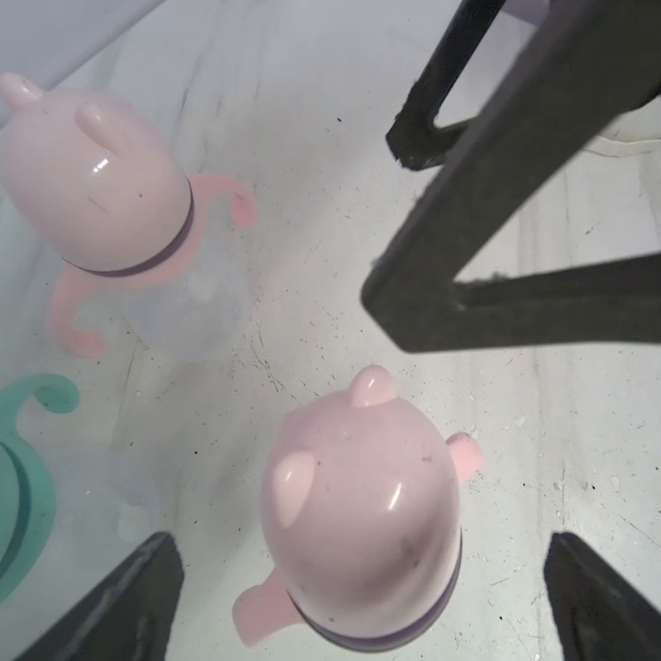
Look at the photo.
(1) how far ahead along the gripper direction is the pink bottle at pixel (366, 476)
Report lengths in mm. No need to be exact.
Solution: 22mm
